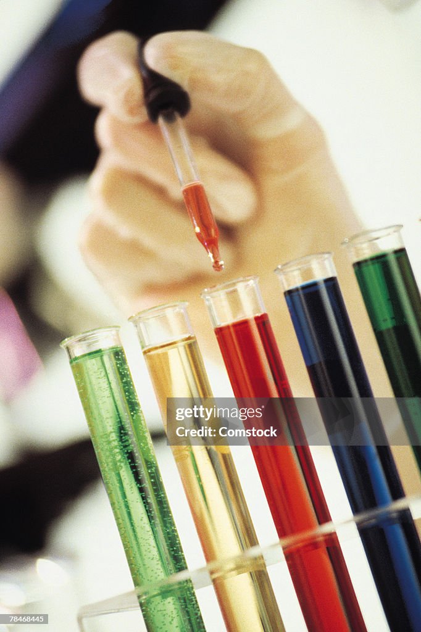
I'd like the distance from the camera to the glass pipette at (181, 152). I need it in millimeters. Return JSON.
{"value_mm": 283}

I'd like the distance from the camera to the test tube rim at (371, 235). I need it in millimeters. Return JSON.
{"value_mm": 245}

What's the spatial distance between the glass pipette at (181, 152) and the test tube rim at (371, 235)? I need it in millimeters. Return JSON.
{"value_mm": 75}

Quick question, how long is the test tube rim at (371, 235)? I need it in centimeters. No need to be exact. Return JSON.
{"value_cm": 2}

